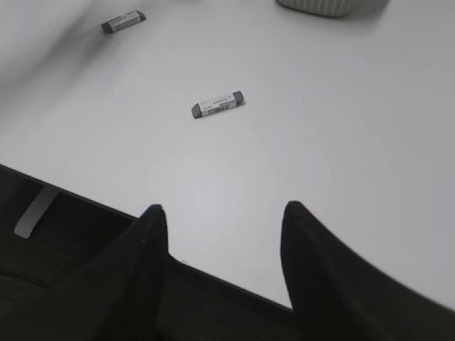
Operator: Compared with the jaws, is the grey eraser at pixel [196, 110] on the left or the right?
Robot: My answer: left.
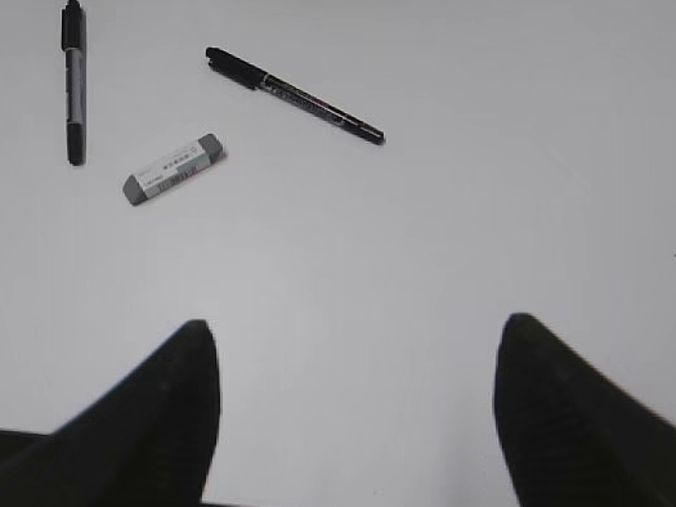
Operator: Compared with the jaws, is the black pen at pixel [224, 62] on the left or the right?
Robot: My answer: left.
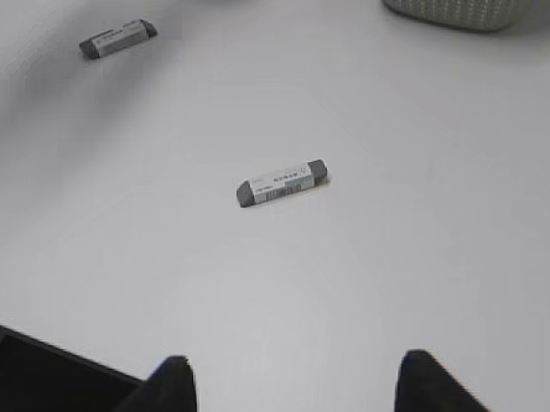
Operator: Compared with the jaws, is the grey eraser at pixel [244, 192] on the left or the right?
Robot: My answer: left.
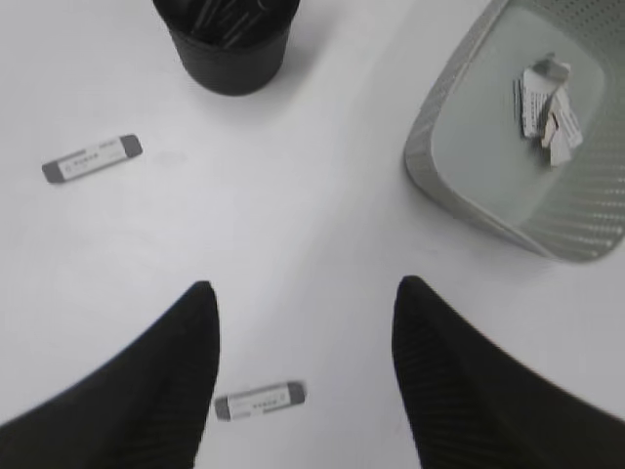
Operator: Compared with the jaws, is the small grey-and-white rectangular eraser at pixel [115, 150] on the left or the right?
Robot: My answer: left.
